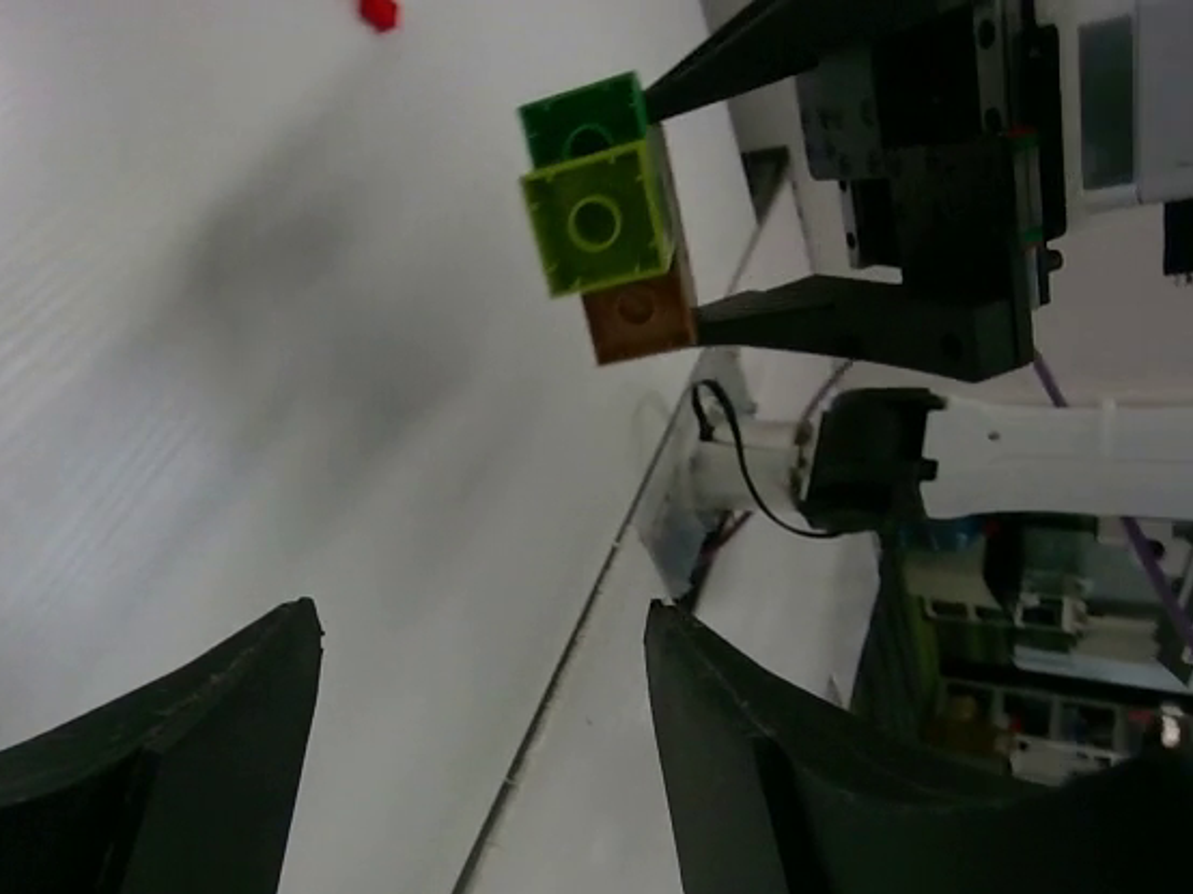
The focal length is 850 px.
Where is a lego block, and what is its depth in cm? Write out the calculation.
Pixel: (644, 317)
Endpoints: (589, 321), (693, 295)
Apparent size = sqrt((693 - 589)**2 + (321 - 295)**2) = 107 px
Real size ~ 3.3 cm
Distance from the camera = focal length * real size / apparent size = 850 * 3.3 / 107 = 26.2 cm
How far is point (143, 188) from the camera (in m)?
0.270
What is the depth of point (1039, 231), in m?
0.214
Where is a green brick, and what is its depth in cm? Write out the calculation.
Pixel: (601, 117)
Endpoints: (525, 139), (643, 102)
Apparent size = sqrt((643 - 525)**2 + (139 - 102)**2) = 124 px
Real size ~ 3.2 cm
Distance from the camera = focal length * real size / apparent size = 850 * 3.2 / 124 = 21.9 cm
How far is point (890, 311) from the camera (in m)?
0.240
